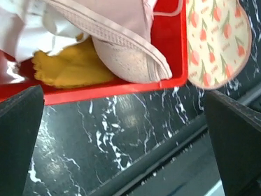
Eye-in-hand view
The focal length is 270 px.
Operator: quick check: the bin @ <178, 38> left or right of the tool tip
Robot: Right, judging by the image.
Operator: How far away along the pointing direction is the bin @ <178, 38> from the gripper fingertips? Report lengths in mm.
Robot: Still 217 mm.
